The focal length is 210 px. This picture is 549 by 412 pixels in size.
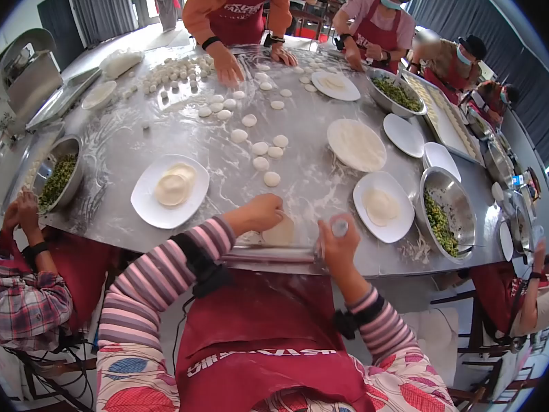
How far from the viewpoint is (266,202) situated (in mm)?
369

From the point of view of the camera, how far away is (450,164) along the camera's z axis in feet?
1.873

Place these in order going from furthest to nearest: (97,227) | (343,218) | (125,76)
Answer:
(125,76) → (97,227) → (343,218)

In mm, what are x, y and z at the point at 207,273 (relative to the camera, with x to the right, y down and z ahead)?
(-99, 100, 291)

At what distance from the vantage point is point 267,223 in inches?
14.58

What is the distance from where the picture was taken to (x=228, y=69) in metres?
0.560

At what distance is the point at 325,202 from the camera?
0.486 m

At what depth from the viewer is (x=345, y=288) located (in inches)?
13.53

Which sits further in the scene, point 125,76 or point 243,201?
point 125,76

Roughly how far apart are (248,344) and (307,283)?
21.3 centimetres

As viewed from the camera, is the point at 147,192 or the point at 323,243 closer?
the point at 323,243

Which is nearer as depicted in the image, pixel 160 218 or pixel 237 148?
pixel 160 218

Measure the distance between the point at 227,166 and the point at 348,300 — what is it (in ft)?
1.300

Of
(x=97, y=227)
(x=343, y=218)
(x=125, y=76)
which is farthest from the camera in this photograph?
(x=125, y=76)

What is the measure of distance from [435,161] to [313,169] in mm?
465

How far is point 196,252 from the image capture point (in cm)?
27.3

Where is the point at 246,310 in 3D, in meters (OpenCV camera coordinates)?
(-0.056, 0.219, 0.399)

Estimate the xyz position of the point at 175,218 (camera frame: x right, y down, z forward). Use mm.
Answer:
(-213, 26, 421)

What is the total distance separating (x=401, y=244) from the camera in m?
0.472

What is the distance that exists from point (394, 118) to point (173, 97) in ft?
2.633

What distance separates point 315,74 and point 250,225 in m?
0.675

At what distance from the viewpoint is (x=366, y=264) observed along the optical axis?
17.50 inches

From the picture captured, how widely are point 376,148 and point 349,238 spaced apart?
0.323 m
